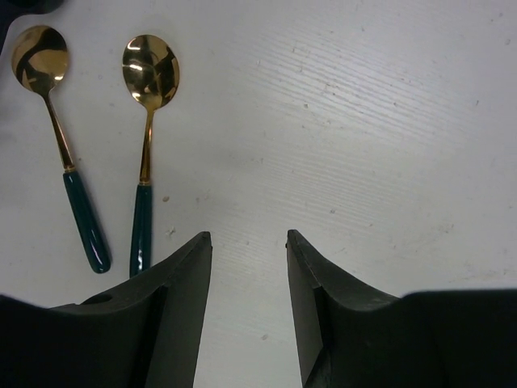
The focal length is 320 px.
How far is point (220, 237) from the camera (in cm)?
25.2
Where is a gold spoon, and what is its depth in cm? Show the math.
Location: (149, 64)
Endpoints: (151, 35), (151, 261)
Apparent size = 261 - 35 = 226 px
Real size ≈ 16.5 cm
Distance = focal length · real size / apparent size = 320 · 16.5 / 226 = 23.4 cm
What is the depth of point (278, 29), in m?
0.217
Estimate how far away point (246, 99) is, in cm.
22.8
